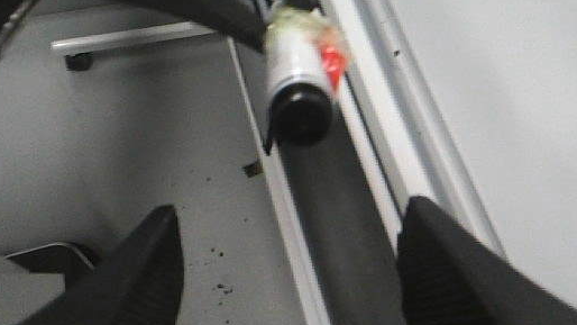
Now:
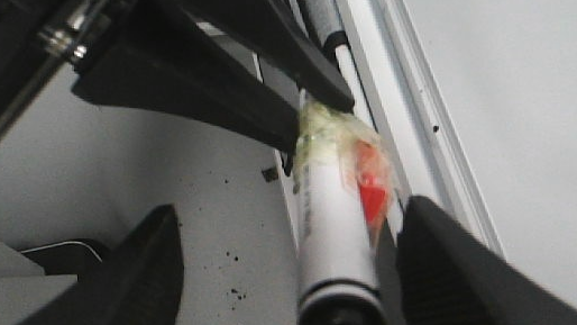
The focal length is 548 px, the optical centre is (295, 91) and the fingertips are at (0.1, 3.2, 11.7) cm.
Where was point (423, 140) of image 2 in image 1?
[386, 65]
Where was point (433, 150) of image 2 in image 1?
[395, 72]
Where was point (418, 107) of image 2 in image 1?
[380, 38]
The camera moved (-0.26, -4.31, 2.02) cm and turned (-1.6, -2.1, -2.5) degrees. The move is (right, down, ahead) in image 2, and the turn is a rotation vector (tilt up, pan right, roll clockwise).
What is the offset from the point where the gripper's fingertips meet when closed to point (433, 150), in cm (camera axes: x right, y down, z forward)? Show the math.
In image 1: (395, 72)
Lens distortion: small
With the camera's turn undone = (395, 72) rotated by (1.6, 2.1, 2.5) degrees = (417, 61)
Shift in y = 61 − 150 = -89 px
Pixels from centre = 61 − 91 = -30 px
Depth = (focal length × move down − pixels from centre × move ahead) ÷ shift = (548 × (-4.31) − (-30) × 2.02) ÷ (-89) = (-2361.88 − (-60.6)) ÷ (-89) = -2301.28 ÷ (-89) = 25.9 cm
Right of the camera = (x − centre x) × depth ÷ focal length = (433 − 295) × 25.9 ÷ 548 = 6.5 cm
Down from the camera = (y − centre y) × depth ÷ focal length = (150 − 91) × 25.9 ÷ 548 = 2.8 cm
From the fingertips = (right, down, depth) − fingertips = (6.5, 2.8, 25.9) − (0.1, 3.2, 11.7) = (6.4, -0.4, 14.2) cm
Between the fingers? no
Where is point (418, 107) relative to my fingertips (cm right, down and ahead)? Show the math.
In image 1: (380, 38)
Lens distortion: small
With the camera's turn undone = (380, 38) rotated by (1.6, 2.1, 2.5) degrees = (404, 26)
Shift in y = 26 − 107 = -81 px
Pixels from centre = 26 − 91 = -65 px
Depth = (focal length × move down − pixels from centre × move ahead) ÷ shift = (548 × (-4.31) − (-65) × 2.02) ÷ (-81) = (-2361.88 − (-131.3)) ÷ (-81) = -2230.58 ÷ (-81) = 27.5 cm
Right of the camera = (x − centre x) × depth ÷ focal length = (418 − 295) × 27.5 ÷ 548 = 6.2 cm
Down from the camera = (y − centre y) × depth ÷ focal length = (107 − 91) × 27.5 ÷ 548 = 0.8 cm
From the fingertips = (right, down, depth) − fingertips = (6.2, 0.8, 27.5) − (0.1, 3.2, 11.7) = (6.1, -2.4, 15.8) cm
Between the fingers? no
